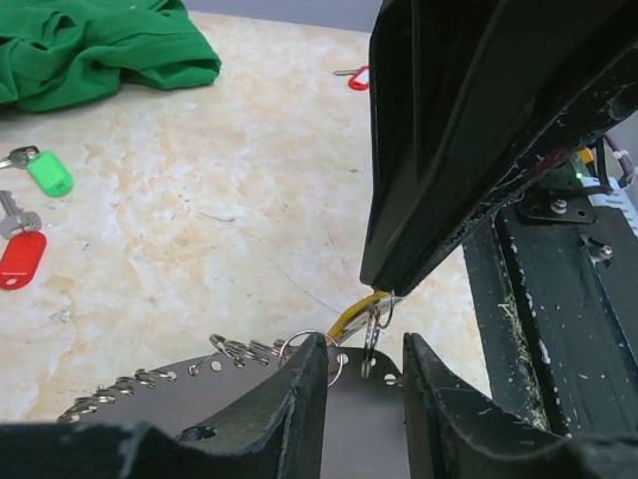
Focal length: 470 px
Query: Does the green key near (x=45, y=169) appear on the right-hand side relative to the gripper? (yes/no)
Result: No
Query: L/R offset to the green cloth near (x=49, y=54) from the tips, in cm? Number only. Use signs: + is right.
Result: -25.3
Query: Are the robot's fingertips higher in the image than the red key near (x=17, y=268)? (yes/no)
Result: No
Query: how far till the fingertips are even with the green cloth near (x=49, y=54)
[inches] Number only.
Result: 11.5
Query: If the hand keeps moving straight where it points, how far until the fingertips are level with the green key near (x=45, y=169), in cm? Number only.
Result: 20.7
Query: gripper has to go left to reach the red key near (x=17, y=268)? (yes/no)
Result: Yes
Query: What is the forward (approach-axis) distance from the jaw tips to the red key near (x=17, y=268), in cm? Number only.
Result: 11.7
